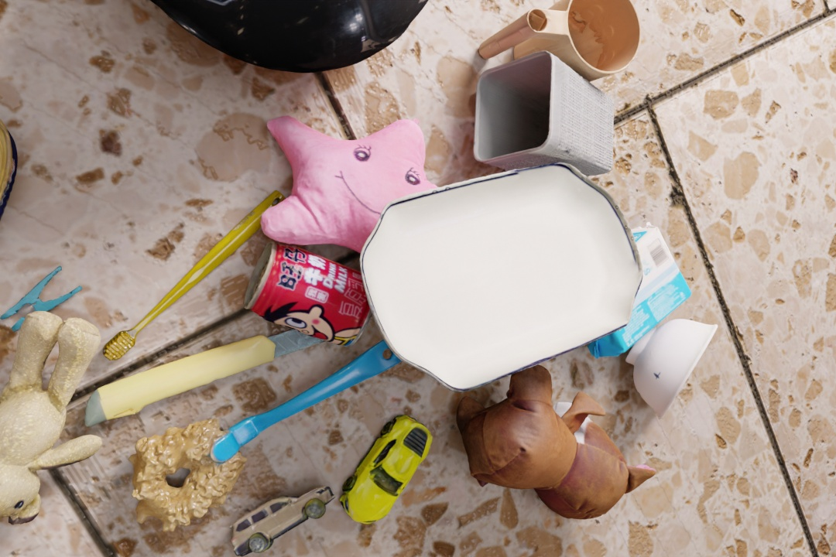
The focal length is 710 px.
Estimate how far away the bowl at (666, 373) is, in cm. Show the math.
Edges: (717, 324), (656, 415)
True size across the view ≈ 11.7 cm
Size in pixels = sqrt((717 - 656)^2 + (415 - 324)^2) = 110 px
Distance from the camera = focal length * true size / size in pixels = 710 * 11.7 / 110 = 75.5 cm
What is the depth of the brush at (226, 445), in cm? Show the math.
Edges: (133, 470), (399, 361)
True size across the view ≈ 24.1 cm
Size in pixels = sqrt((399 - 133)^2 + (470 - 361)^2) = 287 px
Distance from the camera = focal length * true size / size in pixels = 710 * 24.1 / 287 = 59.6 cm
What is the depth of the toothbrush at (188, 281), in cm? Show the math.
Edges: (106, 357), (281, 195)
True size across the view ≈ 19.6 cm
Size in pixels = sqrt((281 - 106)^2 + (357 - 195)^2) = 238 px
Distance from the camera = focal length * true size / size in pixels = 710 * 19.6 / 238 = 58.5 cm
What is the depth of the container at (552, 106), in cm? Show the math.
Edges: (475, 113), (613, 113)
True size across the view ≈ 13.1 cm
Size in pixels = 613 - 475 = 138 px
Distance from the camera = focal length * true size / size in pixels = 710 * 13.1 / 138 = 67.4 cm
